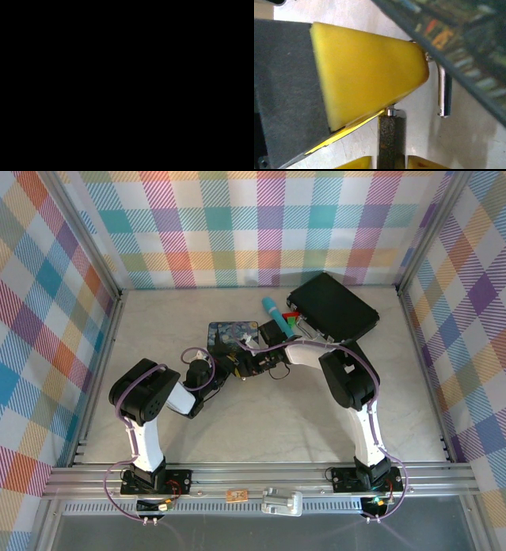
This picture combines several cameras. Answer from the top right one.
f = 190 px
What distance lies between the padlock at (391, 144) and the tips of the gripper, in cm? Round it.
2
